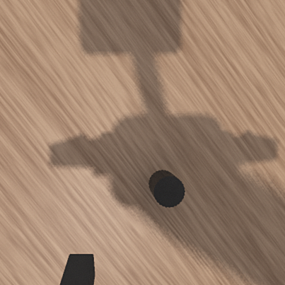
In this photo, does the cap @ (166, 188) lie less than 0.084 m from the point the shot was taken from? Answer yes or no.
No.

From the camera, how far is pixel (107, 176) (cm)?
19.2 cm.

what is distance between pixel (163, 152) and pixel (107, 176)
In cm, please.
4.2 cm.

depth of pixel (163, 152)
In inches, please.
7.7 in.

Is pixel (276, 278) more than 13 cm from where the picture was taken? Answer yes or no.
Yes.

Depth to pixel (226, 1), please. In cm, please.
19.4 cm.

